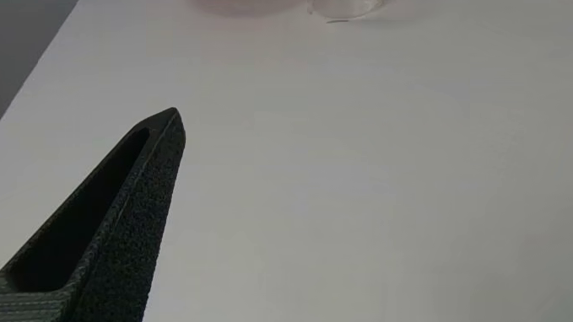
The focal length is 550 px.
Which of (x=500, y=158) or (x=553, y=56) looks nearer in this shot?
(x=500, y=158)

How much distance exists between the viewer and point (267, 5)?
530mm

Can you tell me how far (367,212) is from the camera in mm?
326

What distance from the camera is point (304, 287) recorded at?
0.299 metres

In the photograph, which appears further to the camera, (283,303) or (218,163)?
(218,163)

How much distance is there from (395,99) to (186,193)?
0.161m

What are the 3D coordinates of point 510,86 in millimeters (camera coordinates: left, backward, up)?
(-164, -381, 55)

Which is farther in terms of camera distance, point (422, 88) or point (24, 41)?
point (24, 41)

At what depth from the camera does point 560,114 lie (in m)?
0.351

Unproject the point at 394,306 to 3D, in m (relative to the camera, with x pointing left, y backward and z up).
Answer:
(-0.056, -0.279, -0.075)

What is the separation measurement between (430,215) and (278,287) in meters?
0.097

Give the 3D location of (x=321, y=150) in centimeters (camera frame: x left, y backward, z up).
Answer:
(-2.5, -37.2, 0.7)

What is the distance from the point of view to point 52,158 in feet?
1.376

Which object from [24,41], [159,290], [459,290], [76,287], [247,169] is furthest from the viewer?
[24,41]

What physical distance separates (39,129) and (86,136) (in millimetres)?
44

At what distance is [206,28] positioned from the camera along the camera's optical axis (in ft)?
1.696

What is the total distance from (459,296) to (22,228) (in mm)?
276

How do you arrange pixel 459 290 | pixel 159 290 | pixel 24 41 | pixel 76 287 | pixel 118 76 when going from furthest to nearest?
pixel 24 41 > pixel 118 76 > pixel 159 290 > pixel 459 290 > pixel 76 287

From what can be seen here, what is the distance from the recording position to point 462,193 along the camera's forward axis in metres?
0.321

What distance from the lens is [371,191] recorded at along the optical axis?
0.337 metres

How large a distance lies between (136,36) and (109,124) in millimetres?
128

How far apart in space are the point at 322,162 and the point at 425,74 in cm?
11.6

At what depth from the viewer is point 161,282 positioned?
0.320 m
